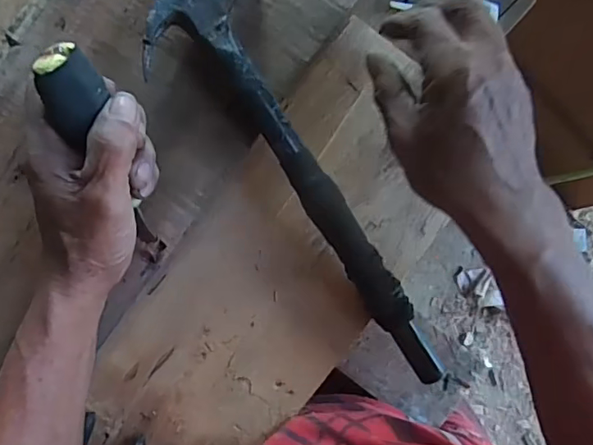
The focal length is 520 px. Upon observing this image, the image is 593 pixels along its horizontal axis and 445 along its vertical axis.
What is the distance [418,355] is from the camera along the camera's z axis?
394mm

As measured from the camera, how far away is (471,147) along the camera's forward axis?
310mm

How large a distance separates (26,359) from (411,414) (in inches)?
12.68

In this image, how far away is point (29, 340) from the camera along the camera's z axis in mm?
303

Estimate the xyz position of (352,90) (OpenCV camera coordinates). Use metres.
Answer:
(0.042, -0.101, 0.424)

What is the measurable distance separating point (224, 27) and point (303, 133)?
0.325 feet

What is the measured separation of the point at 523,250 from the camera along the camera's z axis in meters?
0.303

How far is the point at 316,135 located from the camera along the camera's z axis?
0.422 m

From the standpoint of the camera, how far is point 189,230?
0.381 metres

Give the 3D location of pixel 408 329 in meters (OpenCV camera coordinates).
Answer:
(0.082, 0.081, 0.392)

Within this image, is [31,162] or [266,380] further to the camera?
[266,380]

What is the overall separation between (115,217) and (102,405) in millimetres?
175

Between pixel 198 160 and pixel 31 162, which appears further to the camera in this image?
pixel 198 160

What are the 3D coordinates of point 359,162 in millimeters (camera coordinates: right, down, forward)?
(48, -45, 421)

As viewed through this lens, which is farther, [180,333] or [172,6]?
[180,333]

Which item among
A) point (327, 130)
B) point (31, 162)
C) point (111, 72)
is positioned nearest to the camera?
point (31, 162)

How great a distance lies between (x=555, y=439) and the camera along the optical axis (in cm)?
33.3

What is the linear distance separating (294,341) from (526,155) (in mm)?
206

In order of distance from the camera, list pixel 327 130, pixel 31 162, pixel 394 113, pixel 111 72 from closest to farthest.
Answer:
pixel 31 162 → pixel 394 113 → pixel 111 72 → pixel 327 130

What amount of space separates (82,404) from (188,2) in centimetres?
27.7

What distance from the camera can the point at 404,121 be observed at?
0.338 metres

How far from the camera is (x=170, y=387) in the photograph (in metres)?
0.394

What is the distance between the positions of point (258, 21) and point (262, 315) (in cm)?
21.9
